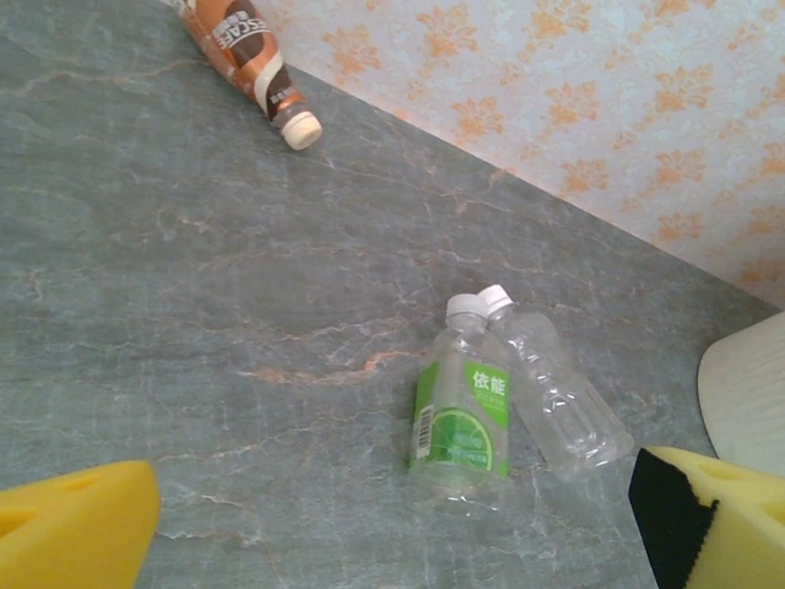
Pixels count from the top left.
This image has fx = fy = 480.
For alignment with the brown bottle near 245,49, what lateral step should the arm take?
Roughly 12.2 cm to the left.
Sideways move to line up with the green-label bottle near 464,415, please.
Approximately 4.7 cm to the right.
camera to the green-label bottle near 464,415 distance pls
31.5 cm from the camera.
From the tips of the fingers, how far forward along the approach axis is the brown bottle near 245,49?
Approx. 37.0 cm.
For the gripper to line up with the brown bottle near 245,49, what vertical move in the end effector's frame is needed?
About 8.2 cm up.
